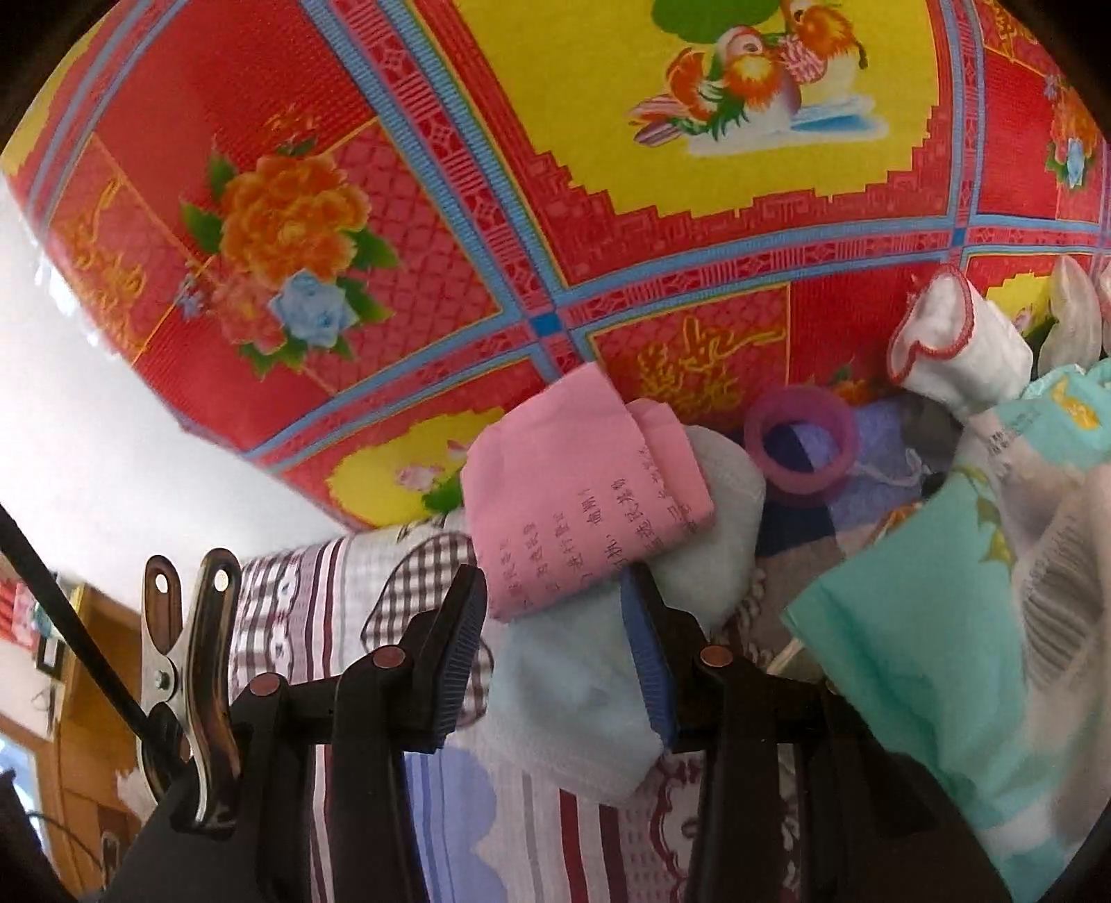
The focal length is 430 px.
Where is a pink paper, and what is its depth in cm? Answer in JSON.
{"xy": [623, 503], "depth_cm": 11.1}
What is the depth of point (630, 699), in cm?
10.6
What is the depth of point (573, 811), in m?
0.106
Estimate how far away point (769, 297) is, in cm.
9.7
